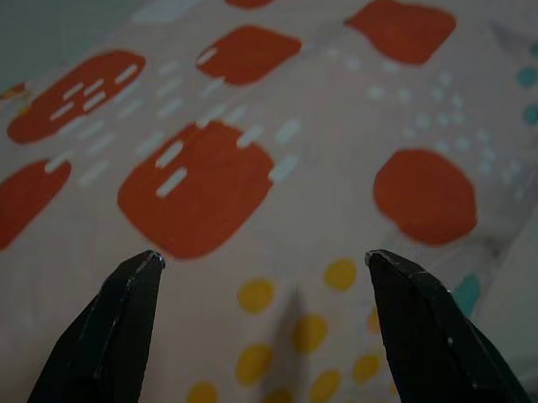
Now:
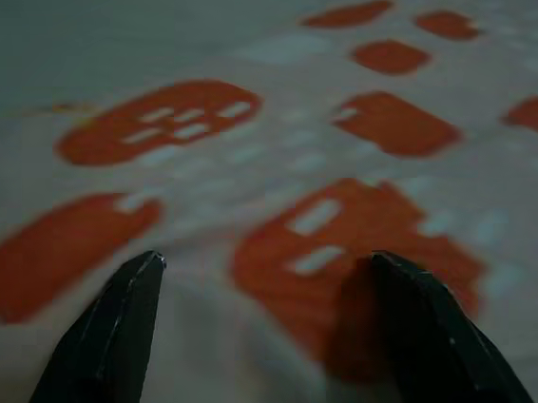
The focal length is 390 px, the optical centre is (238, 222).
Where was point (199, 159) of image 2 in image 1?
[96, 123]
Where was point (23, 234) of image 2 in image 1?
out of view
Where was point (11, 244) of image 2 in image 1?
out of view
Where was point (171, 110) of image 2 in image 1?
[82, 85]
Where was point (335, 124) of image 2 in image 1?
[197, 68]
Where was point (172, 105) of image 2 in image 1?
[83, 80]
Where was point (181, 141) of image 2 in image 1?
[87, 110]
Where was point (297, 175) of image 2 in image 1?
[160, 121]
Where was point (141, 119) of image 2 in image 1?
[61, 97]
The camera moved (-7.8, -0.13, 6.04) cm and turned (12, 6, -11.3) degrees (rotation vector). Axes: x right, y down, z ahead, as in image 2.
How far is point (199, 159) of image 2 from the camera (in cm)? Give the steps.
In image 1: (96, 123)
Lens distortion: small
Corrected for the turn = (96, 123) rotated by (-12, -6, 11.3) degrees = (69, 174)
Shift in x = 69 - 199 = -130 px
Pixels from centre = 69 - 238 = -169 px
Depth = (focal length * move right - pixels from centre * move ahead) / shift = (390 * (-7.8) - (-169) * 6.04) / (-130) = (-3042 - (-1020.76)) / (-130) = -2021.24 / (-130) = 15.5 cm
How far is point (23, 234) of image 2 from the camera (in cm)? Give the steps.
In image 1: out of view, so can't triangulate
Estimated depth ~ 13.0 cm
